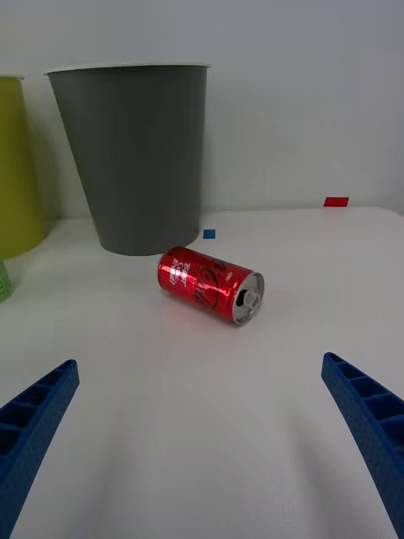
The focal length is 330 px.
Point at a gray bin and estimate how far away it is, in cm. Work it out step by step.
Pixel: (135, 157)
Opposite edges: (127, 65), (132, 255)
Span in the image = sqrt((132 - 127)^2 + (255 - 65)^2) = 190 px
Actual span ≈ 22.9 cm
Distance from the camera = focal length * actual span / span in the image = 330 * 22.9 / 190 = 39.8 cm
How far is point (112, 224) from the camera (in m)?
0.448
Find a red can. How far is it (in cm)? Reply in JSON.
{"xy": [209, 284], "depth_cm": 31.3}
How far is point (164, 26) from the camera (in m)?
0.468
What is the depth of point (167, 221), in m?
0.450
